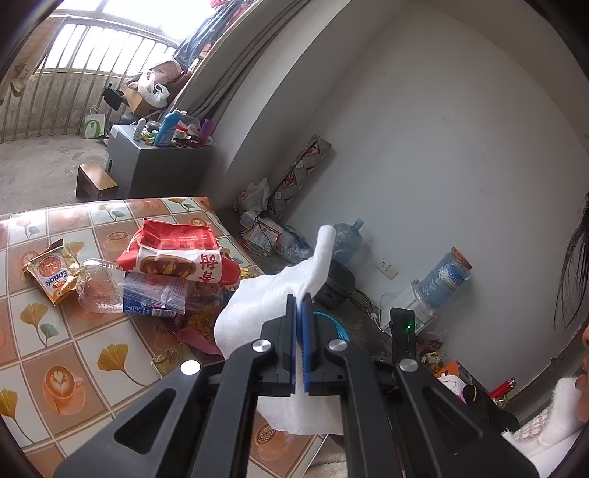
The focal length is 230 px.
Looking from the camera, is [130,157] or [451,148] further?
[451,148]

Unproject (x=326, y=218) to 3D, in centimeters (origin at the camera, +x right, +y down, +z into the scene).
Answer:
(25.3, -23.2, 179.9)

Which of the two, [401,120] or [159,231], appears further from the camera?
[401,120]

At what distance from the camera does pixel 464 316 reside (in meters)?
1.48

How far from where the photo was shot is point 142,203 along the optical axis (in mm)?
428

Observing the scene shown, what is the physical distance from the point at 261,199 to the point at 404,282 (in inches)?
50.96

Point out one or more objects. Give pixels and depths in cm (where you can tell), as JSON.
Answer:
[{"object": "small orange packet", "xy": [52, 270]}, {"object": "big red snack bag", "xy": [177, 254], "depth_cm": 25.3}, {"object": "table", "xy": [55, 338]}, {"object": "white foam sheet", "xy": [272, 294]}]

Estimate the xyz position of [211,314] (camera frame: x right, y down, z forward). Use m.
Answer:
(-0.126, 0.102, 0.318)

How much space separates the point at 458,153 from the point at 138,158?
2.00 meters

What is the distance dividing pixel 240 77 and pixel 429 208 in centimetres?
162.6

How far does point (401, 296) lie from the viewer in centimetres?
160.9

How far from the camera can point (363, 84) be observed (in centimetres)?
140.3

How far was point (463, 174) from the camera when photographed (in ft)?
4.21

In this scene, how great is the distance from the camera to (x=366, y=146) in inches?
60.64

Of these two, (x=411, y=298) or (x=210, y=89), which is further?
(x=411, y=298)

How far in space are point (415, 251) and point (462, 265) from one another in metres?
0.41

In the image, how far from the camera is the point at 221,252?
296mm

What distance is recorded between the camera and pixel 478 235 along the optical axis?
4.369 feet
